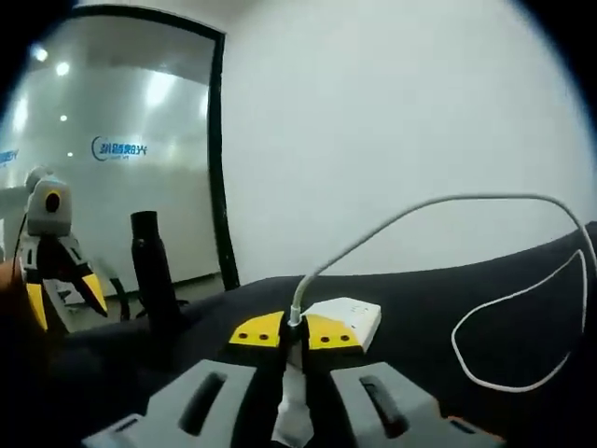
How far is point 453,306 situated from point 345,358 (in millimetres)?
244

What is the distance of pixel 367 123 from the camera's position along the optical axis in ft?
1.441

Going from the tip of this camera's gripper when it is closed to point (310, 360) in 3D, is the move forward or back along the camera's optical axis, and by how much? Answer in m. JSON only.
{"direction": "back", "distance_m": 0.063}

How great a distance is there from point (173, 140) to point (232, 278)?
0.638 metres

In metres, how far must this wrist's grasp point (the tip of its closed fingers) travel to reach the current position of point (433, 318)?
0.188

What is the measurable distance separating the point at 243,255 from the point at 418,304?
648 millimetres

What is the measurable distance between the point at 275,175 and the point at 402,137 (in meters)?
0.402

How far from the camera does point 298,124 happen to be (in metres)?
0.558

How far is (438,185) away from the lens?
1.171 ft

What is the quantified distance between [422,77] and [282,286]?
0.685m

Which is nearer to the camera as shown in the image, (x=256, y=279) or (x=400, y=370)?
(x=400, y=370)

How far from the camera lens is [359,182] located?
472 mm

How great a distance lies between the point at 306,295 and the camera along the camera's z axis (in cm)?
41.0

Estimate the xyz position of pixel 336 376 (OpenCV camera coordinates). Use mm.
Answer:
(13, 52, 51)

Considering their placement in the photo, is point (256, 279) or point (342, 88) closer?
point (342, 88)

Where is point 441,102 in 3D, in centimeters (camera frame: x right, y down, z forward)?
(35.2, -29.9, 31.3)

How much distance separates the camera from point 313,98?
51.8cm

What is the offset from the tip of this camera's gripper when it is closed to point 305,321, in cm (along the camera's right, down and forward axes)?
(-0.7, -0.1, -2.6)

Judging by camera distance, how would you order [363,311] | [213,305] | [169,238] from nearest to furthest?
1. [363,311]
2. [213,305]
3. [169,238]

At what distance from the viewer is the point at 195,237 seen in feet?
2.308

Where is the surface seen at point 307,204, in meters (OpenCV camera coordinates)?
(0.029, -0.057, 0.568)

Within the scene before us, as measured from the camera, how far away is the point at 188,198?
0.698 m

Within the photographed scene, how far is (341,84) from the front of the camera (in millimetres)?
460

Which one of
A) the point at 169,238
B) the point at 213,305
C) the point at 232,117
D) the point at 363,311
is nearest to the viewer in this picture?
the point at 363,311

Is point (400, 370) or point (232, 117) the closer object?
point (400, 370)

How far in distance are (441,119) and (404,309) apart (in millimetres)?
427

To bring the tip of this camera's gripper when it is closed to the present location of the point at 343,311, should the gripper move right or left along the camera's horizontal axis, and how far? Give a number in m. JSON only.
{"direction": "right", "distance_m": 0.045}
